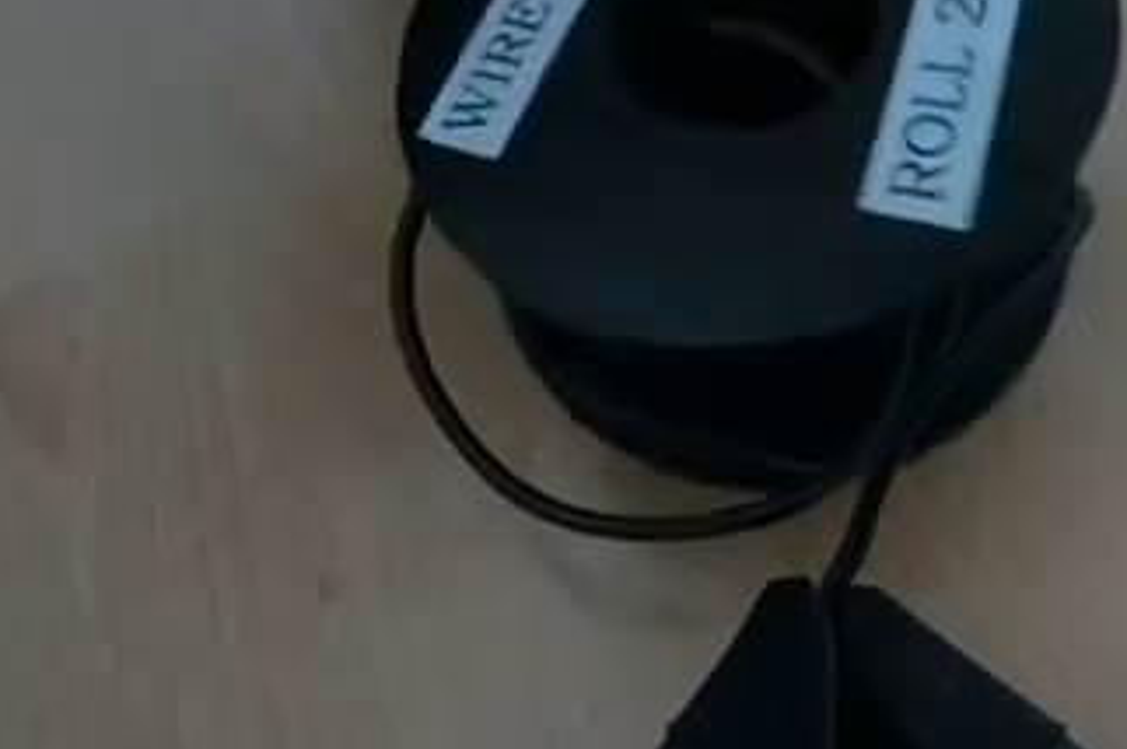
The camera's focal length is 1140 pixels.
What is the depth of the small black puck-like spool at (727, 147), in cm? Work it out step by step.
True size ≈ 6.2 cm
Edges: (407, 147), (1083, 147)
Size in the image = 1083 - 407 = 676 px
Distance = focal length * true size / size in the image = 1140 * 6.2 / 676 = 10.5 cm
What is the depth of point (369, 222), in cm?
14.6
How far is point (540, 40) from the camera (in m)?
0.111
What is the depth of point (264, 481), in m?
0.131
